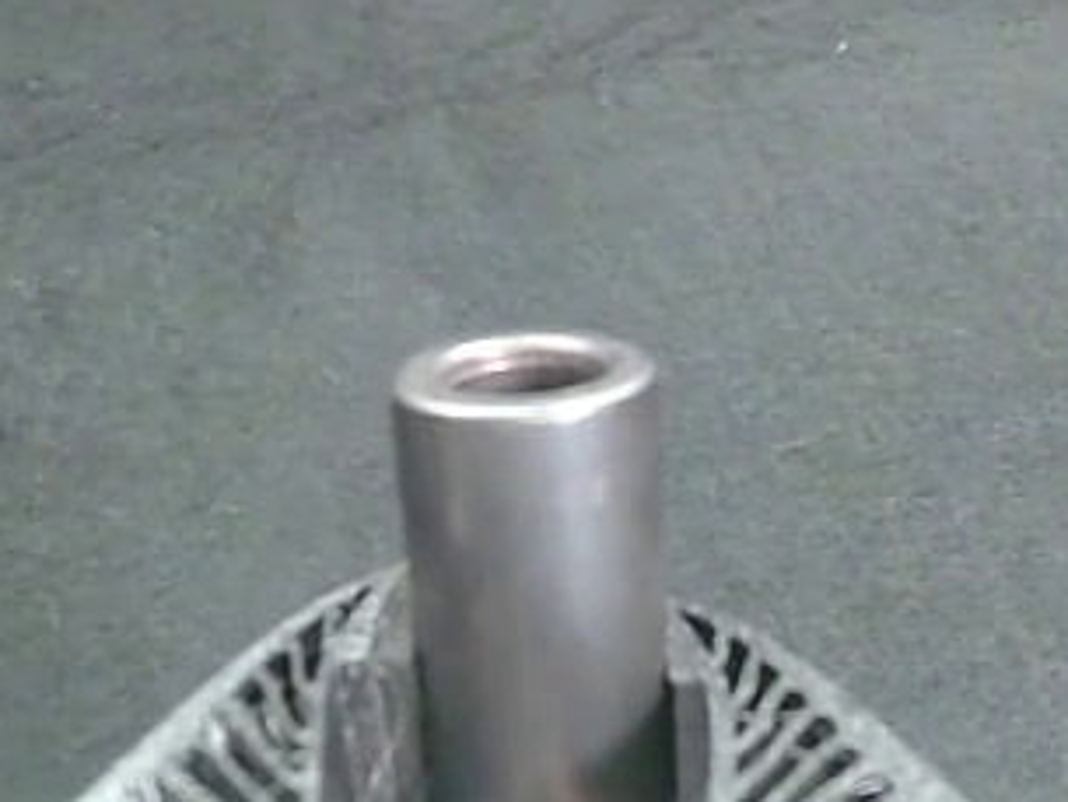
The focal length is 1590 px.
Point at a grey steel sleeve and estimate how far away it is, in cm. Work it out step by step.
Location: (523, 562)
Edges: (411, 605), (667, 593)
Apparent span = √((667 - 411)² + (605 - 593)²) = 256 px
Physical span ≈ 1.9 cm
Depth = focal length · physical span / apparent span = 1590 · 1.9 / 256 = 11.8 cm
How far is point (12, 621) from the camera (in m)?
0.210
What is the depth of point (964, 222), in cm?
26.8
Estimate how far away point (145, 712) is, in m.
0.207
